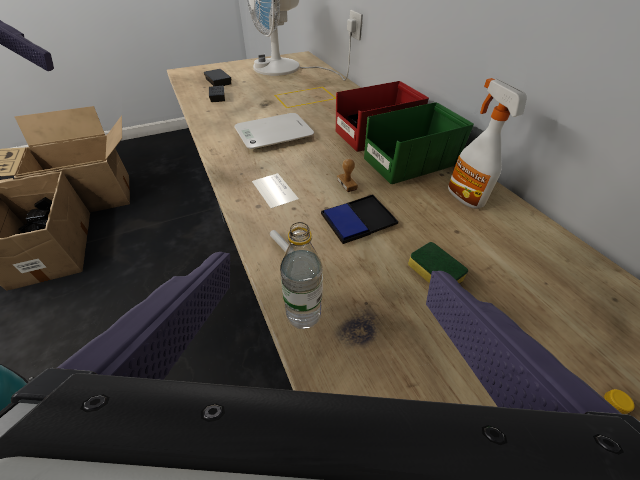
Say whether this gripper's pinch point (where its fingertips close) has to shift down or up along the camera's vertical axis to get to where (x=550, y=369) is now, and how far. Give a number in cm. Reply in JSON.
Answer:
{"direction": "down", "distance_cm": 1.9}

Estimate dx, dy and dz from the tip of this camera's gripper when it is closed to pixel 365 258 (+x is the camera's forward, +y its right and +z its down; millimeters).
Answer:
(456, 88, 13)

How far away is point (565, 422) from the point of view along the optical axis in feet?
0.234

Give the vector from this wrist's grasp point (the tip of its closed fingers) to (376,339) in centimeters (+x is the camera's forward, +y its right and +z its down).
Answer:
(33.0, 8.9, 14.3)

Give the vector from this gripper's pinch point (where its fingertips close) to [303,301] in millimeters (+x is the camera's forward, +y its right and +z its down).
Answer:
(275, -31, 68)

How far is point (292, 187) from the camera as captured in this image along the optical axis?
32.67 inches

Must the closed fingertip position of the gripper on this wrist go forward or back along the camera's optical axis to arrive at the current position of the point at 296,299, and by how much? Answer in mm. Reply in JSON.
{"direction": "forward", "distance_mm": 272}

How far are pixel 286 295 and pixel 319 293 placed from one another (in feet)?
0.167

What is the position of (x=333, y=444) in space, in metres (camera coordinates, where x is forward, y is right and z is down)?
(0.061, 0.003, 0.039)

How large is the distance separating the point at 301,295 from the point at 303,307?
0.033 m

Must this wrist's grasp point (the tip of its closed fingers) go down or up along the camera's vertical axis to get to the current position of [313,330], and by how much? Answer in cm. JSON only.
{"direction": "down", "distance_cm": 13.0}

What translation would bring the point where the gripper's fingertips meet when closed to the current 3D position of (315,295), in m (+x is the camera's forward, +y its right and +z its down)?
(0.277, -0.013, 0.059)

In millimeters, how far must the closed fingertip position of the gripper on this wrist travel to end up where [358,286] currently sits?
417

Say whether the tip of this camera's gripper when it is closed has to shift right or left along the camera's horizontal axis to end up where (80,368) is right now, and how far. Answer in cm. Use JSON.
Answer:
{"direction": "left", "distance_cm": 7.4}

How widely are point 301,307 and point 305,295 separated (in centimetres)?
3.2

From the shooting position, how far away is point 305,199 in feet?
2.611

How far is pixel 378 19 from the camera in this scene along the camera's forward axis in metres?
1.099

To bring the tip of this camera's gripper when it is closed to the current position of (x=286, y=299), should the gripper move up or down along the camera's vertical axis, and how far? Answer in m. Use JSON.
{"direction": "down", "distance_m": 0.067}

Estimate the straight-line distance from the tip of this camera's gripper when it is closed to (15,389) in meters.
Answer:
0.372

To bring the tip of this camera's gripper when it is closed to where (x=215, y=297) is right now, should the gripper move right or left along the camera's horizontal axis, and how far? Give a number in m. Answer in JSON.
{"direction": "left", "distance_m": 0.065}
